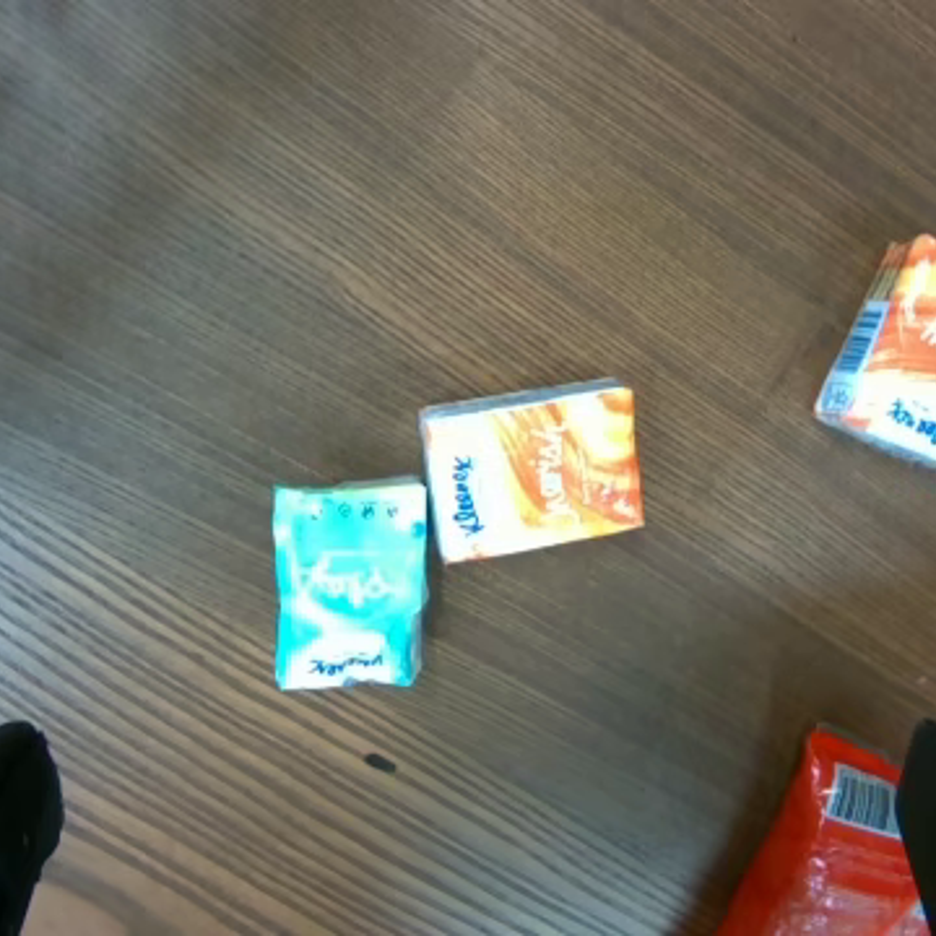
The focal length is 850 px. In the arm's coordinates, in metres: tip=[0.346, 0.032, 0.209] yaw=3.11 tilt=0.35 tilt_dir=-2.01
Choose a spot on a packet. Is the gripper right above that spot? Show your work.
Packet: pixel (349, 529)
Where the gripper would land: (395, 493)
Offset right in the picture ≈ -0.016 m
Offset up in the picture ≈ -0.011 m
Picture right, in the arm's axes = (cos(yaw), sin(yaw)) = (cos(3.11), sin(3.11)) = (-1.000, 0.032)
Picture up, in the arm's axes = (-sin(yaw), cos(yaw)) = (-0.032, -1.000)
Move = offset right × picture right + offset up × picture up = -0.016 × (-1.000, 0.032) + (-0.011) × (-0.032, -1.000) = (0.016, 0.010) m
New position = tip + move = (0.346, 0.032) + (0.016, 0.010) = (0.362, 0.042) m
Length of the move = √(0.016² + 0.010²) = 0.019 m
Lined up (within 0.02 m)? 0.019 < 0.02, so yes
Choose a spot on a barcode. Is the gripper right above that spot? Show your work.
Barcode: pixel (861, 794)
Where the gripper would land: (395, 493)
Offset right in the picture ≈ 0.182 m
Offset up in the picture ≈ -0.123 m
Picture right, in the arm's axes = (cos(yaw), sin(yaw)) = (cos(3.11), sin(3.11)) = (-1.000, 0.032)
Picture up, in the arm's axes = (-sin(yaw), cos(yaw)) = (-0.032, -1.000)
Move = offset right × picture right + offset up × picture up = 0.182 × (-1.000, 0.032) + (-0.123) × (-0.032, -1.000) = (-0.178, 0.129) m
New position = tip + move = (0.346, 0.032) + (-0.178, 0.129) = (0.168, 0.161) m
Length of the move = √((-0.178)² + 0.129²) = 0.220 m
Lined up (within 0.02 m)? 0.220 ≥ 0.02, so no
